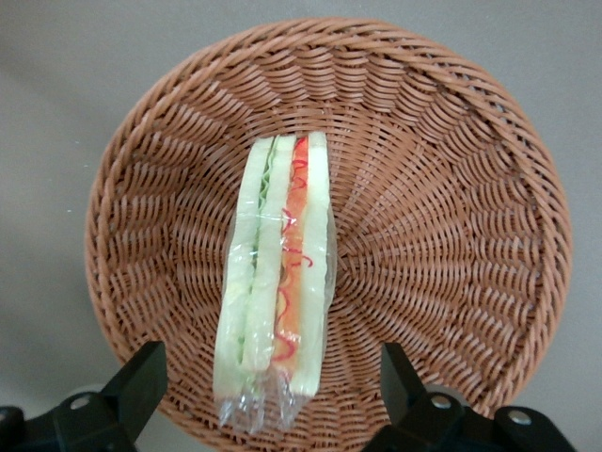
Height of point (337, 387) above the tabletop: 1.7 cm
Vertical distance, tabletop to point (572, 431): 0.0 cm
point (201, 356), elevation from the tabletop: 2.1 cm
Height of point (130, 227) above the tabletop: 3.7 cm
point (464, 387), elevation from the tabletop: 4.6 cm
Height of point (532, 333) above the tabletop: 6.2 cm
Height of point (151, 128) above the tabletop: 5.1 cm
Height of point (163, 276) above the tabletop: 1.6 cm
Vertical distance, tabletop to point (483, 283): 2.2 cm
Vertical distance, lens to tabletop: 26.4 cm
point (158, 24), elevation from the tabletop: 0.0 cm
